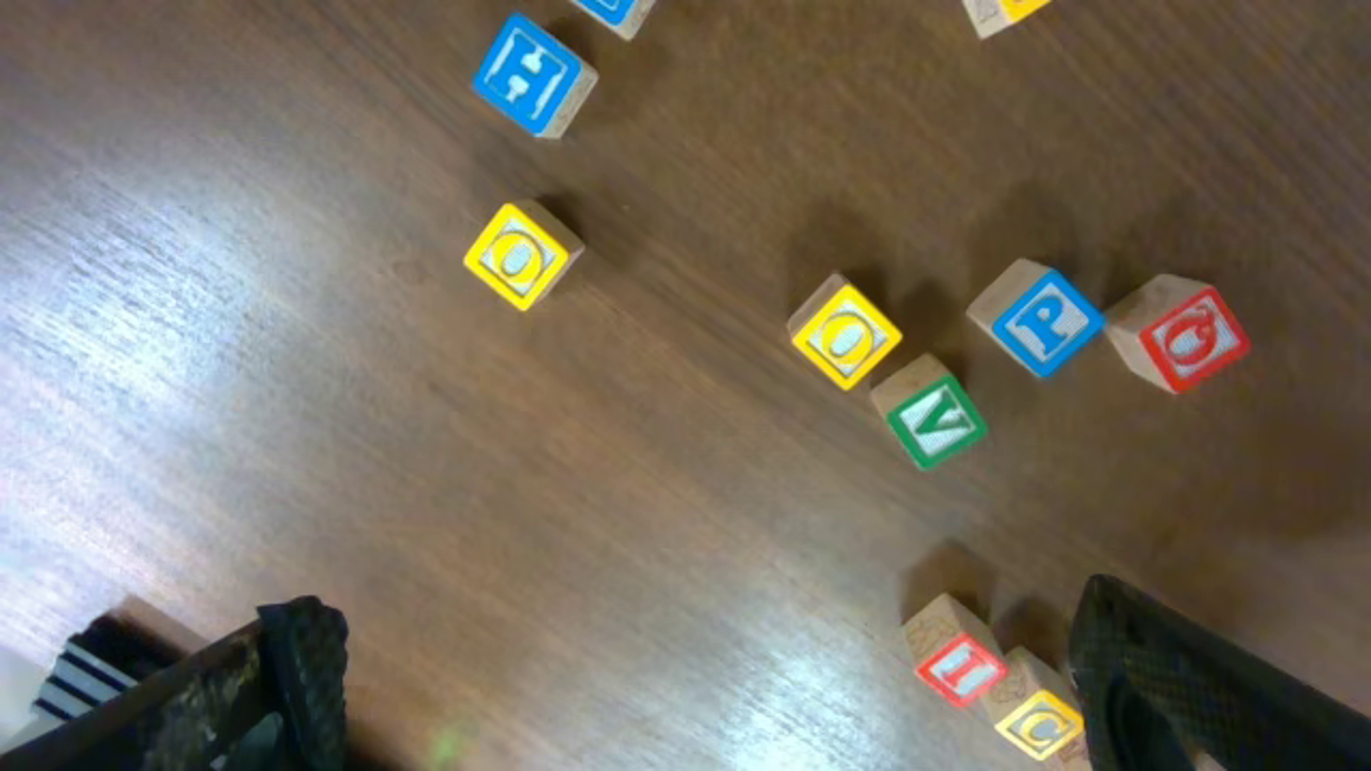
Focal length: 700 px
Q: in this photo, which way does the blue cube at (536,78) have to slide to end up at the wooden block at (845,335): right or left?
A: right
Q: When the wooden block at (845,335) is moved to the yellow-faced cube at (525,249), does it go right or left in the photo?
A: left
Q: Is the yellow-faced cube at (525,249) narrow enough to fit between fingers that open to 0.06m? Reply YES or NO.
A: YES
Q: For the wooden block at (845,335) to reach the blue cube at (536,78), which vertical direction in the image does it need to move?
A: up
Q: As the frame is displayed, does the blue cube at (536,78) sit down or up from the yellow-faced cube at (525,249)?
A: up
